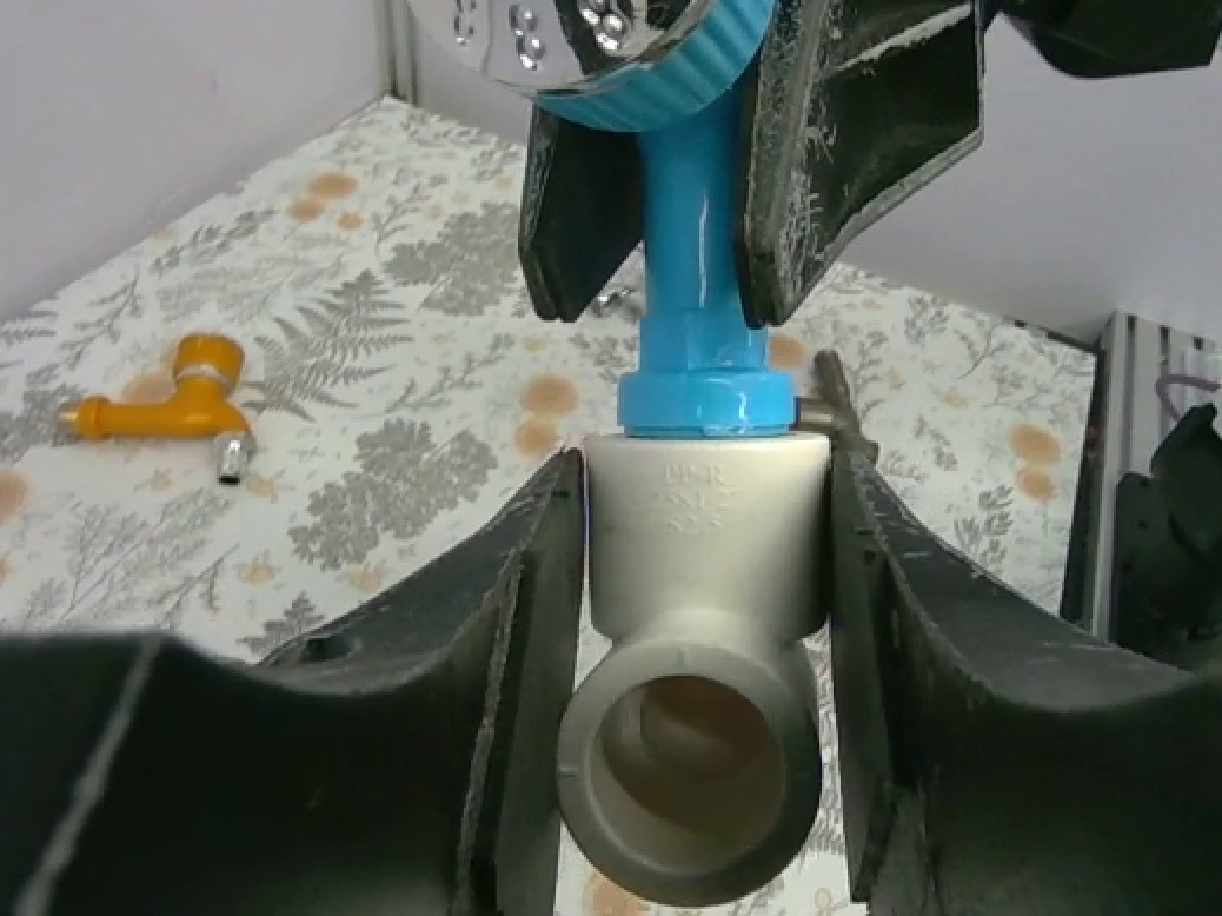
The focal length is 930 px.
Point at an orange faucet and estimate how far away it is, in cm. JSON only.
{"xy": [206, 368], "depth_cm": 56.9}
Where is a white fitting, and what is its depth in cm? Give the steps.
Position in the image: (688, 766)
Endpoints: (596, 667), (810, 672)
Apparent size = √((810 - 596)² + (672 - 667)²) = 214 px
True size ≈ 2.8 cm
Distance from the camera = focal length × true size / apparent size = 930 × 2.8 / 214 = 12.2 cm
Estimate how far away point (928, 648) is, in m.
0.074
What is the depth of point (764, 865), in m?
0.114
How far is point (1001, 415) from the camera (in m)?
0.701
